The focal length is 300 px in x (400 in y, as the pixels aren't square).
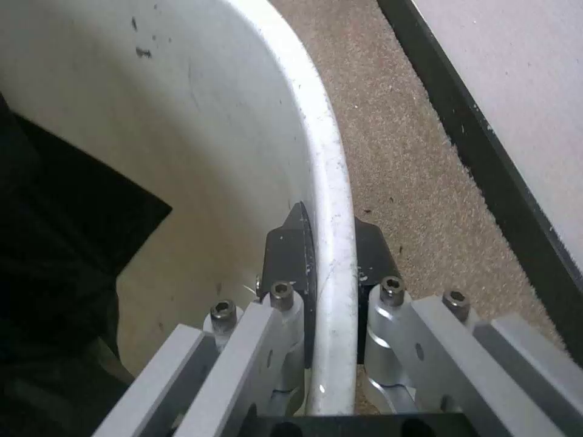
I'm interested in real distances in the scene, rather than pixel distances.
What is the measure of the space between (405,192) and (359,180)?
0.063m

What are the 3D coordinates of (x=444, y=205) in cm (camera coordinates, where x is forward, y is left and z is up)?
(38.8, -19.9, 1.4)

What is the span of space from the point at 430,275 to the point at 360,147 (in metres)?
0.166

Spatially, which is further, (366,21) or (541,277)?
(366,21)

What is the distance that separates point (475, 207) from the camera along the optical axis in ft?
1.248

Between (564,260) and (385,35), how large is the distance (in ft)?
1.197

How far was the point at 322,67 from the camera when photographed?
1.642 feet

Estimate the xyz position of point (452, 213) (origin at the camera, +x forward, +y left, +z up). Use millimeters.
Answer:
(382, -207, 6)

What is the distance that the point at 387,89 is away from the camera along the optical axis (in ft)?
1.536

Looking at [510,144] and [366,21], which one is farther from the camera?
[366,21]

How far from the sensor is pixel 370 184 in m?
0.410

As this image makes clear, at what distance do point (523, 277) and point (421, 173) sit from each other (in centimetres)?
15.0

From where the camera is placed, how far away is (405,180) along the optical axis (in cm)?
40.7

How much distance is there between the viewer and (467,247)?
363 mm

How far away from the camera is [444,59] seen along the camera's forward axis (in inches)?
16.18

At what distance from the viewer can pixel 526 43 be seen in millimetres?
294
